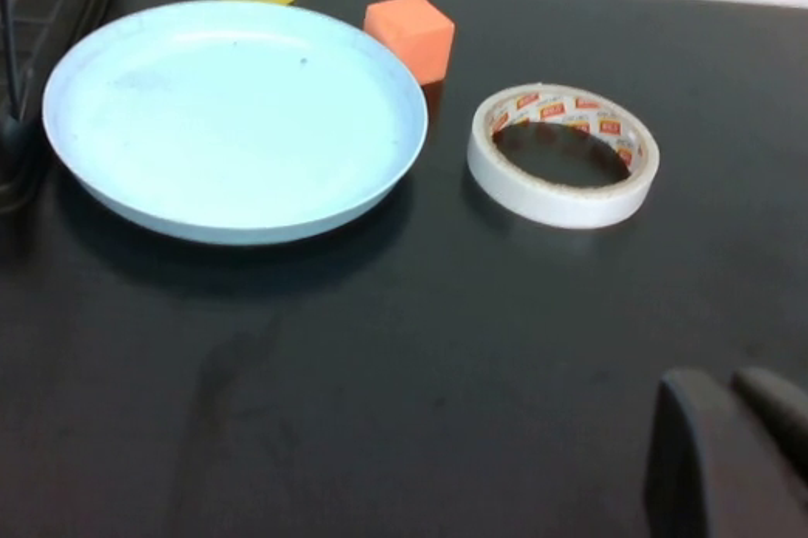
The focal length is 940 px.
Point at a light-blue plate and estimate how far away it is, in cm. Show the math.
Pixel: (220, 121)
Edges: (45, 122), (426, 122)
Size in the image = 426 - 45 = 381 px
Actual size: about 19.0 cm
Depth = focal length * actual size / size in the image = 940 * 19.0 / 381 = 46.9 cm
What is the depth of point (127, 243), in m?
0.429
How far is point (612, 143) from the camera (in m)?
0.535
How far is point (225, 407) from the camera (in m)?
0.367
